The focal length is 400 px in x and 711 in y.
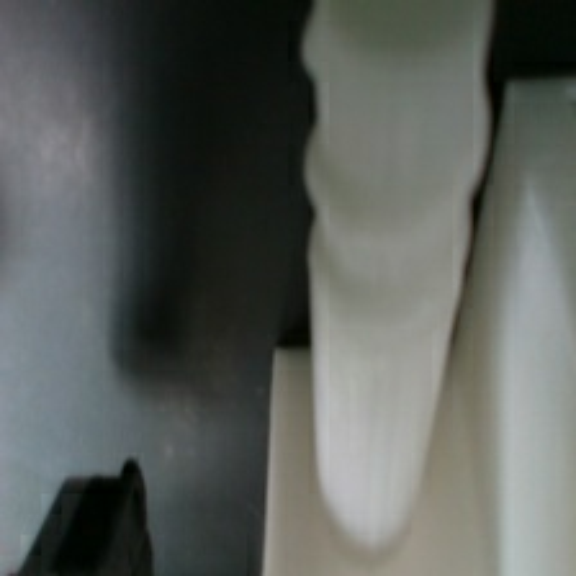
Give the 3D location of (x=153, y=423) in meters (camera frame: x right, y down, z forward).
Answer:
(-0.031, 0.017, 0.090)

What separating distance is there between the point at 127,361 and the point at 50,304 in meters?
0.01

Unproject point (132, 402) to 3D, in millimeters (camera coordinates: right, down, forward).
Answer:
(-34, 14, 87)

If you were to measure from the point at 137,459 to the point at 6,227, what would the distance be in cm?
4.4

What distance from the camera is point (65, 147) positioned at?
0.191ft

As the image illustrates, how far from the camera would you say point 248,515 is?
109 mm

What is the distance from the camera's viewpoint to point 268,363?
0.08 metres

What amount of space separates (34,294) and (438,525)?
2.84 inches

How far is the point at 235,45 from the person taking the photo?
5.0 centimetres

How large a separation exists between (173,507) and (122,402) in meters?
0.03

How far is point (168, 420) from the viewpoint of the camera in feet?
0.29

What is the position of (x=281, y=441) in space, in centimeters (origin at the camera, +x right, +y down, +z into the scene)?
(-0.2, 1.5, 7.0)

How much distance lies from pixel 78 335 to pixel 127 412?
0.052ft

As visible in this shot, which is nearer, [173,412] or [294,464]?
[294,464]

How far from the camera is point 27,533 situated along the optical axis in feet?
0.39

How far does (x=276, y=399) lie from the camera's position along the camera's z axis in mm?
73

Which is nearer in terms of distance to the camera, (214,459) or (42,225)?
(42,225)

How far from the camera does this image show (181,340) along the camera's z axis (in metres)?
0.08

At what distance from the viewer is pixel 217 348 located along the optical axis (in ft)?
0.25

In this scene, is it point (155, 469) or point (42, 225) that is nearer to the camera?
point (42, 225)

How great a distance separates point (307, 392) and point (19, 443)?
0.07m
